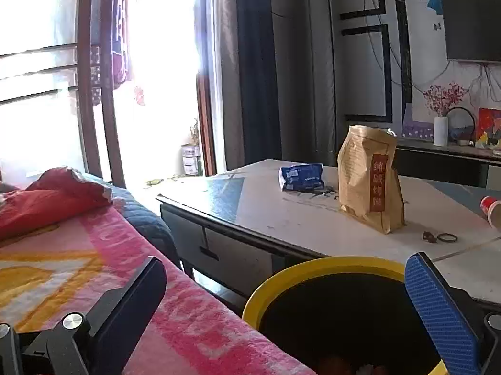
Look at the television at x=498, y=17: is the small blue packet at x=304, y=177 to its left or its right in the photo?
Left.
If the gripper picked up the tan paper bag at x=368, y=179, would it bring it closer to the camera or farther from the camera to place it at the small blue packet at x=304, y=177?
Farther.
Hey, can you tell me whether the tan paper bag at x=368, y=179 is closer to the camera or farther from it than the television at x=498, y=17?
Closer.
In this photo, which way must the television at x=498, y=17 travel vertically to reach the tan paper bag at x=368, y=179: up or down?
Down.
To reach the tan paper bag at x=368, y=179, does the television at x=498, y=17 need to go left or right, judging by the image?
Left.
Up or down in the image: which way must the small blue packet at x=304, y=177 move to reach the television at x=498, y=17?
Up.
